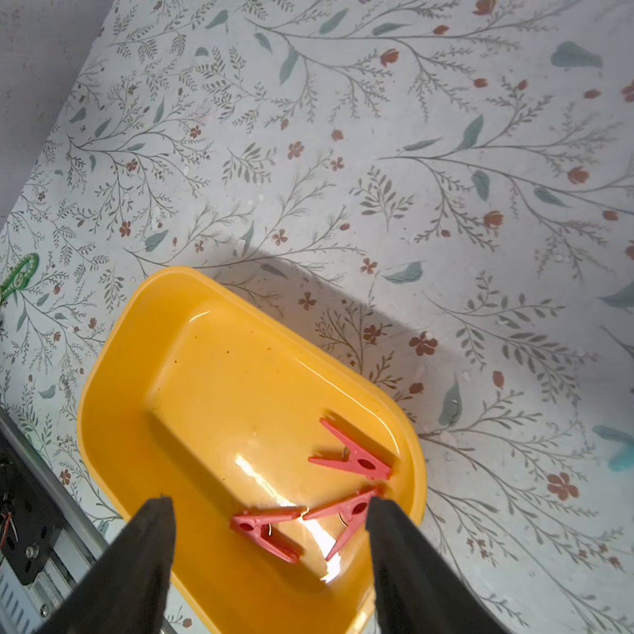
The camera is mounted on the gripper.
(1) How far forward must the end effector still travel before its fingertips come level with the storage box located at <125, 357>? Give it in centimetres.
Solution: Around 19.8 centimetres forward.
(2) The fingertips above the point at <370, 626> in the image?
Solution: Yes.
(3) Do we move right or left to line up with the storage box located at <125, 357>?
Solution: I'm going with left.
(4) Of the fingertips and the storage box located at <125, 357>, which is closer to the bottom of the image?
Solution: The fingertips are nearer the bottom of the image than the storage box located at <125, 357>.
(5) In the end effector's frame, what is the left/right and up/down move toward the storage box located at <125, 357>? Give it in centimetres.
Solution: It's 12.4 centimetres left and 8.0 centimetres down in the gripper's frame.
